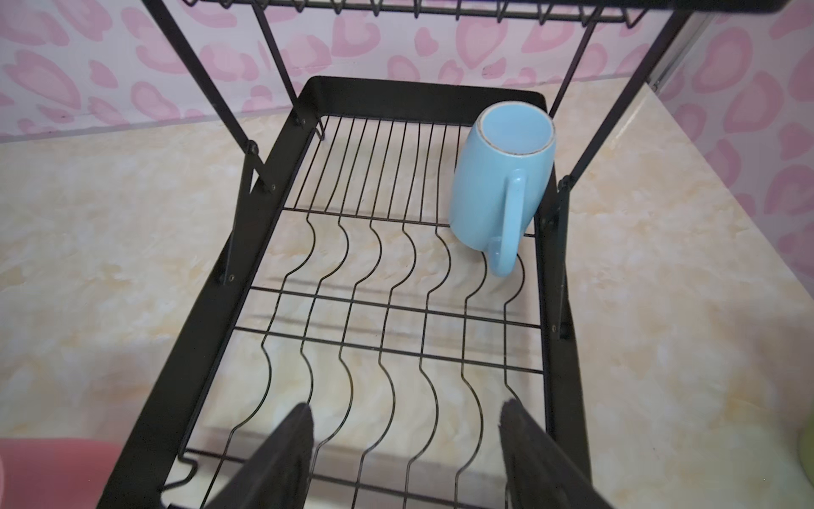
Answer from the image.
What lateral offset separates the dish rack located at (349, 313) from the gripper's fingertips, in m? Format: JSON Positive means right. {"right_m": -0.053}
Give the lateral move that would center the gripper on the light blue mug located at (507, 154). In m, please. Format: JSON Positive means right. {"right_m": 0.071}
Report the distance the light blue mug lies ahead of the fingertips along the gripper's heading. In m, please. Format: JSON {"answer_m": 0.148}
Where does the light blue mug lie vertically with respect to the gripper's line of approach, according to the wrist camera, in m? Format: JSON Use signs: + is up. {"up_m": 0.058}
